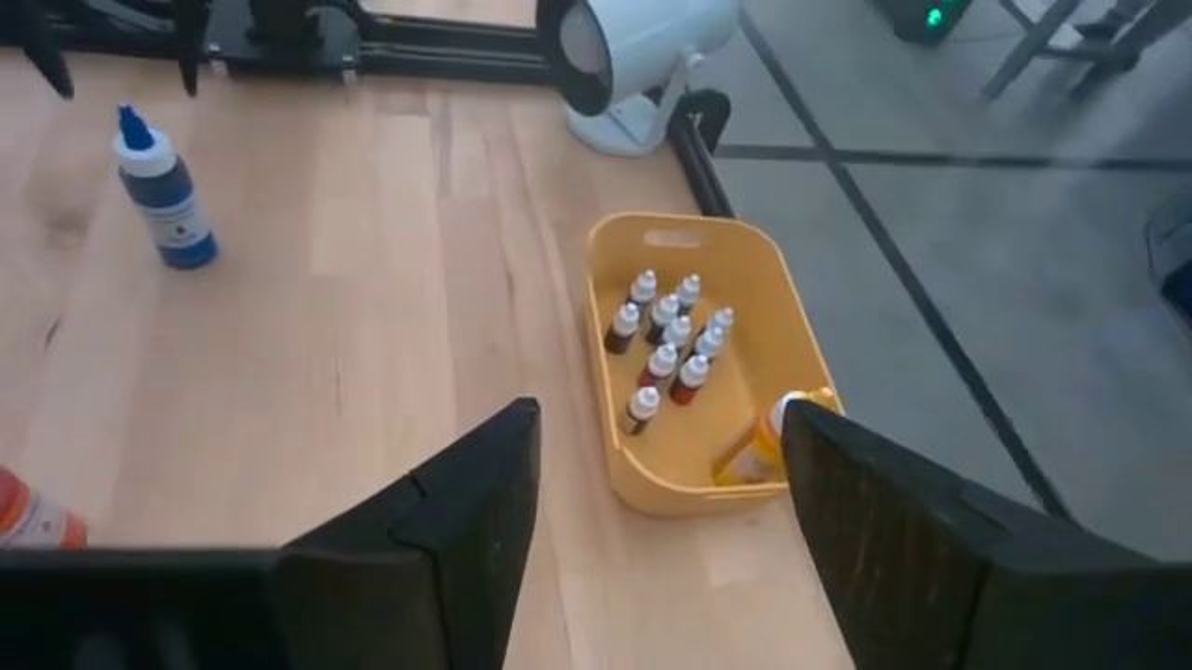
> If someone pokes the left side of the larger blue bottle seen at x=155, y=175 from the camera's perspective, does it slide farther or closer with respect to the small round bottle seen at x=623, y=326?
Closer
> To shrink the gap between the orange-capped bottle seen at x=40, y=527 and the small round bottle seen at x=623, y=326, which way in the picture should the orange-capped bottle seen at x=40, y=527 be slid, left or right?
Right
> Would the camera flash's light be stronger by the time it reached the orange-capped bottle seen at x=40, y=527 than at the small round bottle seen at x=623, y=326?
Yes
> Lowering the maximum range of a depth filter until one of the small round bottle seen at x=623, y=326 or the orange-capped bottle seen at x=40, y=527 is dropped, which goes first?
The small round bottle
